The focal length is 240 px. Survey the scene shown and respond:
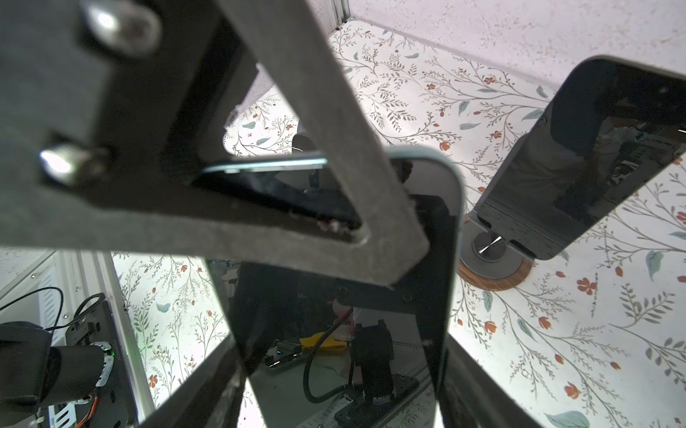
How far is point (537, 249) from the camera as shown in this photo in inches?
8.65

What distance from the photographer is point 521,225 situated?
222 mm

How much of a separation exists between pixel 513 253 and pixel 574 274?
0.209 feet

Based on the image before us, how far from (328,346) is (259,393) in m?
0.036

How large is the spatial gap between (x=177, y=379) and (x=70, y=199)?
0.401 meters

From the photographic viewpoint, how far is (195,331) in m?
0.344

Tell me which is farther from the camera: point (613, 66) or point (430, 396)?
point (613, 66)

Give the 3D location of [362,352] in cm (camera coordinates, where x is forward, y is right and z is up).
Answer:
(8.5, 0.8, -4.8)

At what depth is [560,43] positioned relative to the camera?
1.179 ft

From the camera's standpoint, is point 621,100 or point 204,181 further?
point 621,100

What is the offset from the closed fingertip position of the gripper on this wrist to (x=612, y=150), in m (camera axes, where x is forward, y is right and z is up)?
(0.062, 0.179, 0.085)

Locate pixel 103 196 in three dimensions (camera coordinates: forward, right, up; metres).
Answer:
(0.041, -0.040, 0.002)

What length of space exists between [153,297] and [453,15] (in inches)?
27.34

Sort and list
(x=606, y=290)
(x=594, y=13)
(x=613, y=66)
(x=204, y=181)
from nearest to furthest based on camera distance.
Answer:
1. (x=204, y=181)
2. (x=613, y=66)
3. (x=606, y=290)
4. (x=594, y=13)

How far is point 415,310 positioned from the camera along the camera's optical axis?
7.3 centimetres

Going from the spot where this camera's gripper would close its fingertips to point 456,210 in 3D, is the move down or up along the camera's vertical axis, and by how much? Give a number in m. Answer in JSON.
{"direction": "up", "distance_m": 0.050}

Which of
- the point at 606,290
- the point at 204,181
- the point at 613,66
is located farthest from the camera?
the point at 606,290

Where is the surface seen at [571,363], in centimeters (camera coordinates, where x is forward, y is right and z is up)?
(23.6, 22.8, -14.5)

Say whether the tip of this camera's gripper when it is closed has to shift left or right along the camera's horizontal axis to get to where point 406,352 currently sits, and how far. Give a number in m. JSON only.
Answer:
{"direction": "right", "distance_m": 0.023}

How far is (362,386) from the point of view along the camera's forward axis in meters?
0.091

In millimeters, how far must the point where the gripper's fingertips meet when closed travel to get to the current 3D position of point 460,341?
235

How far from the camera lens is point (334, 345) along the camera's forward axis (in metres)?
0.085

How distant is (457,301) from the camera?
11.13 inches

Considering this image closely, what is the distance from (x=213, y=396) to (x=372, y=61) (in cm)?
55.4

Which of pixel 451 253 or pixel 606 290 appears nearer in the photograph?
pixel 451 253

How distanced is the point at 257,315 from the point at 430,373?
6.2 centimetres

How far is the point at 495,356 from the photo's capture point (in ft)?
0.828
